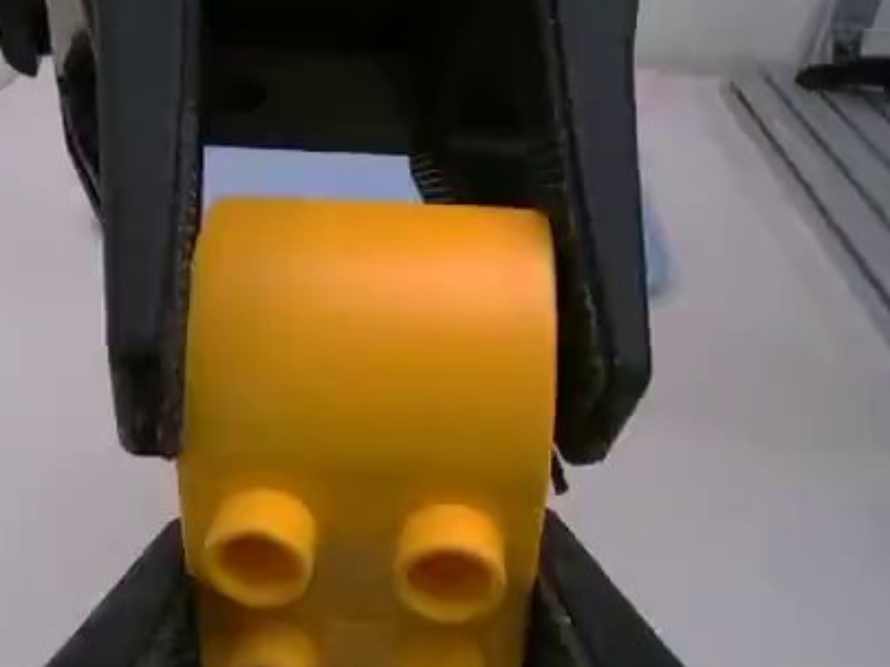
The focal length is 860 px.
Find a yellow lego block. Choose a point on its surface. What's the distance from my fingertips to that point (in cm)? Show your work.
Where the fingertips would meet: at (360, 560), depth ≈ 9.5 cm
Yellow lego block: at (373, 355), depth ≈ 7.0 cm
Forward = object depth - fingertip depth = 7.0 - 9.5 = -2.5 cm
Right of the fingertips ≈ 0.1 cm
Down from the fingertips ≈ -2.6 cm
Total distance = √(forward² + right² + down²) = √((-2.5)² + 0.1² + (-2.6)²) = 3.6 cm
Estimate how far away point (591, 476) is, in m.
0.41
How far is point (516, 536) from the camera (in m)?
0.07
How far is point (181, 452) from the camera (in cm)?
7.3
